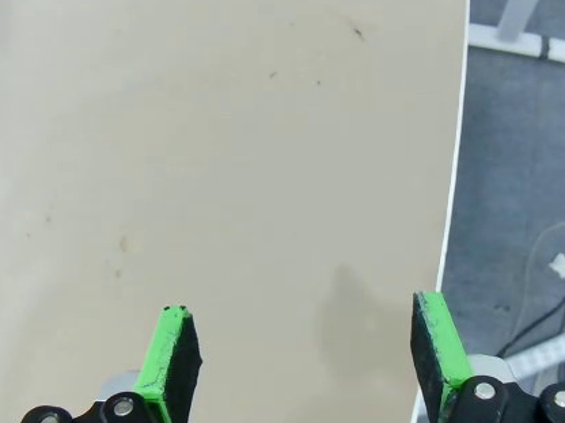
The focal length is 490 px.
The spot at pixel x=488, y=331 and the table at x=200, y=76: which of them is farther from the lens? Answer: The spot at pixel x=488, y=331
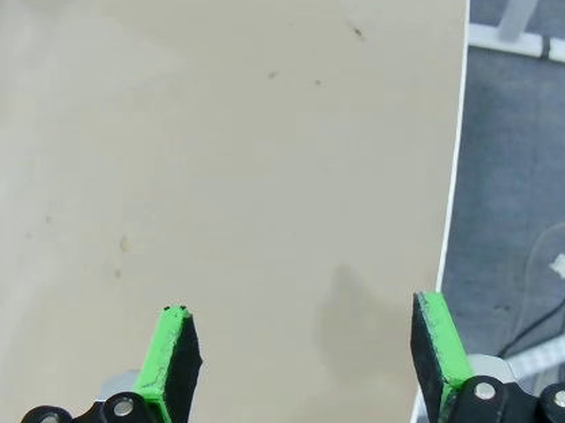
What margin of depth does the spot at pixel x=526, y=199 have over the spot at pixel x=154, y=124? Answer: 75.4 centimeters
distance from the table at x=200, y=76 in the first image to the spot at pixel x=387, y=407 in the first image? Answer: 26.7 centimeters
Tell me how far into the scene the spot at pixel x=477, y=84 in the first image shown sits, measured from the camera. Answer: 116.0 centimeters
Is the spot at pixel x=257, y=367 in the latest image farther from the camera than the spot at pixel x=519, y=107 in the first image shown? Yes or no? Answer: No
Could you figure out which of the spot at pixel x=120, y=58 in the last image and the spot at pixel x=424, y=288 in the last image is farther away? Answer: The spot at pixel x=120, y=58 in the last image
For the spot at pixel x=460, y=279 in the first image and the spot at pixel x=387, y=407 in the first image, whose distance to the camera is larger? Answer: The spot at pixel x=460, y=279 in the first image
